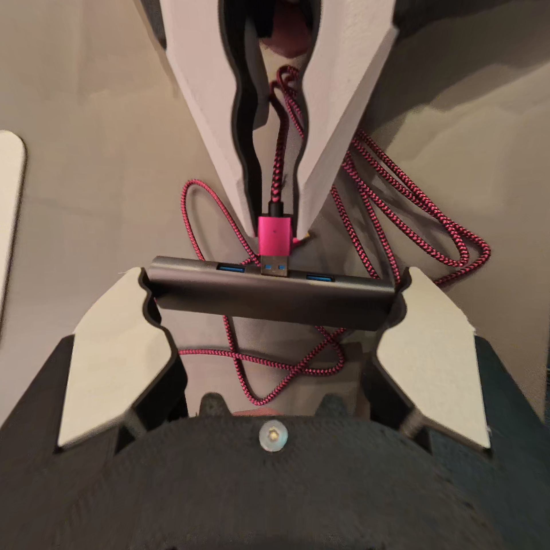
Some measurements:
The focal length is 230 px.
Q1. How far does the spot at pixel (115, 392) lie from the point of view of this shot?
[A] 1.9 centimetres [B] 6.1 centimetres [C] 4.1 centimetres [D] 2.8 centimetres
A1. [B]

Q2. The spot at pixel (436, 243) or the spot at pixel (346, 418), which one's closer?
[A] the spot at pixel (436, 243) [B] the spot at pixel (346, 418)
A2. [B]

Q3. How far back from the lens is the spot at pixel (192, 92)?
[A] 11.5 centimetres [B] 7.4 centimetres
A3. [B]

